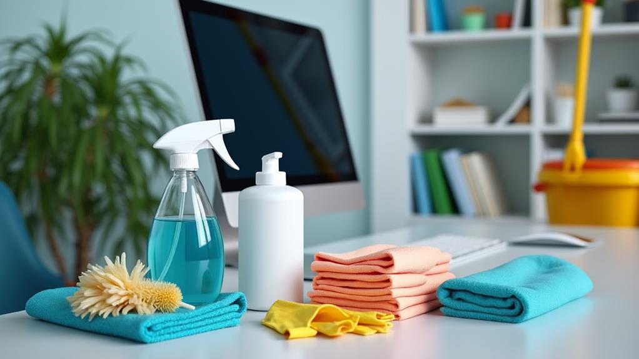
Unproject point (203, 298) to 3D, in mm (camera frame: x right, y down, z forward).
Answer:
(-124, 127, 798)

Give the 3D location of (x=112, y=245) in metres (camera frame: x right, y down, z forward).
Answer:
(-0.83, 0.26, 3.01)

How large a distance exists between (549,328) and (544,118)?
2.45 meters

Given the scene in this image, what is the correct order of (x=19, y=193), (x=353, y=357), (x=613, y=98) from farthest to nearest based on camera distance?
(x=613, y=98) → (x=19, y=193) → (x=353, y=357)

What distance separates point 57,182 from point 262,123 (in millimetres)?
1542

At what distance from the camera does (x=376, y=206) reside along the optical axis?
343 centimetres

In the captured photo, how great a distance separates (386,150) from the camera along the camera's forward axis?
3.38 metres

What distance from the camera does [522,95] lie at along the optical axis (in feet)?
10.4

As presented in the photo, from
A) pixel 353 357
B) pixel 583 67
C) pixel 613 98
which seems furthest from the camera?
pixel 613 98

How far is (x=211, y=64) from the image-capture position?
4.17 feet

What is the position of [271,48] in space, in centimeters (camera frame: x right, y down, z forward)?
(-9, -26, 146)

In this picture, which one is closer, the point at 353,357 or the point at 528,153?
the point at 353,357

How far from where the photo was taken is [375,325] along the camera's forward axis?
785mm

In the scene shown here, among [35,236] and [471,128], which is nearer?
[35,236]

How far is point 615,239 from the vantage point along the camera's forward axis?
5.57ft

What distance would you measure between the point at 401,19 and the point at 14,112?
1.68 meters

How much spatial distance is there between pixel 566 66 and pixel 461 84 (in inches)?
18.6

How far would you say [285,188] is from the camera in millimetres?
852

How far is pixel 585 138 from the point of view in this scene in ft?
10.7

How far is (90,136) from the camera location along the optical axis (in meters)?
2.55

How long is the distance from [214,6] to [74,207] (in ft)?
5.08

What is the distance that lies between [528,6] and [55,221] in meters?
2.11

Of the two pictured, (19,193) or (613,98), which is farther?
(613,98)
